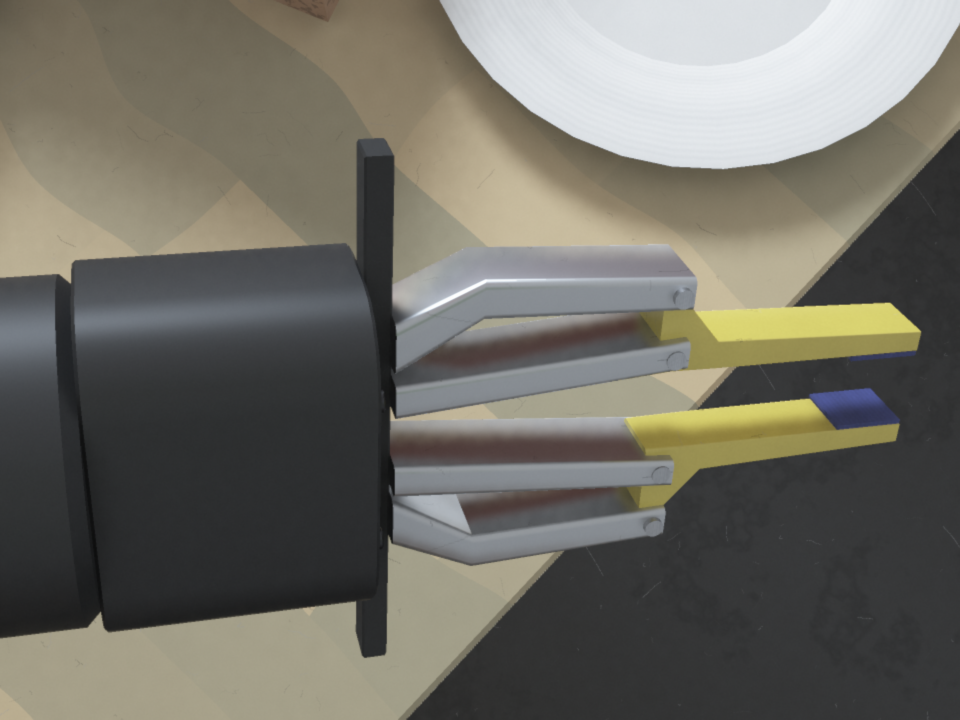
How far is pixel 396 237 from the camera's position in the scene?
1.784 feet

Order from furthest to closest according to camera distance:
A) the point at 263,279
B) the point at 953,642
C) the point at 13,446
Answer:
the point at 953,642 > the point at 263,279 > the point at 13,446

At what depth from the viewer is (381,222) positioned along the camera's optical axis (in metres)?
0.27

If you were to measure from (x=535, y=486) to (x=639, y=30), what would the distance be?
1.012 feet

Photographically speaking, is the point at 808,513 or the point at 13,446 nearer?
the point at 13,446

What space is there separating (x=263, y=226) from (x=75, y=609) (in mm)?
299

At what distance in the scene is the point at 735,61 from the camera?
55.8cm

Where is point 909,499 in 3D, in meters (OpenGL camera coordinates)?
(0.362, -0.117, -1.151)

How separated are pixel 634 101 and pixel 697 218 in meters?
0.05

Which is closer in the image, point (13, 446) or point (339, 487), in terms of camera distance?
point (13, 446)

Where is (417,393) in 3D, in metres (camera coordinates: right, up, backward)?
(-0.013, -0.007, -0.285)

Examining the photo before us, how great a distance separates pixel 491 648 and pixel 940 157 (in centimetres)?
58.8

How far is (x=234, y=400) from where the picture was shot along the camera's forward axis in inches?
10.16

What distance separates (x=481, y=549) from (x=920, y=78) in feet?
1.08

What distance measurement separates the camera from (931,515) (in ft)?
3.77

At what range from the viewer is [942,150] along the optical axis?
1.22 meters

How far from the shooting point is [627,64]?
0.56m

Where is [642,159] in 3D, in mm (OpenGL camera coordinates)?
(64, 79, -535)

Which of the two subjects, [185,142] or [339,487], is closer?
[339,487]

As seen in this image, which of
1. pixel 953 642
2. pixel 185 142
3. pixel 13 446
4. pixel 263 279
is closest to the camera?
pixel 13 446

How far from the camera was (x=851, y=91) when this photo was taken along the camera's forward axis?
0.55 m

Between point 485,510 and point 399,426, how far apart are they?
29 millimetres

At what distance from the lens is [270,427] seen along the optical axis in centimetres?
26.2
